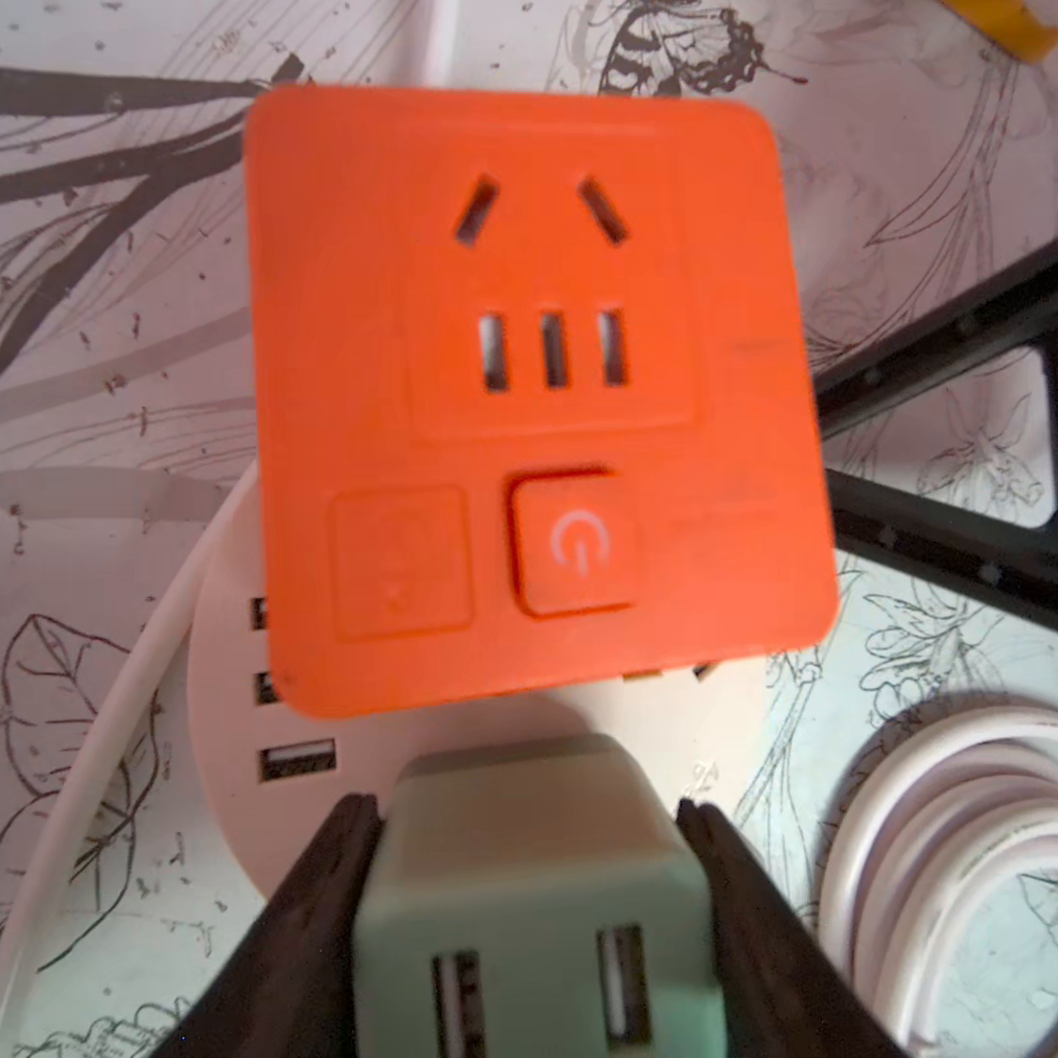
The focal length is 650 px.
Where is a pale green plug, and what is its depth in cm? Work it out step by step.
Location: (519, 882)
Endpoints: (360, 896), (709, 896)
Size in pixels = 709 - 360 = 349 px
Actual size ≈ 3.7 cm
Distance = focal length · actual size / size in pixels = 650 · 3.7 / 349 = 6.9 cm
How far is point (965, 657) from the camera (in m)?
0.172
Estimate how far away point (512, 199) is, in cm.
7.4
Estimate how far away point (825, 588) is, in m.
0.073
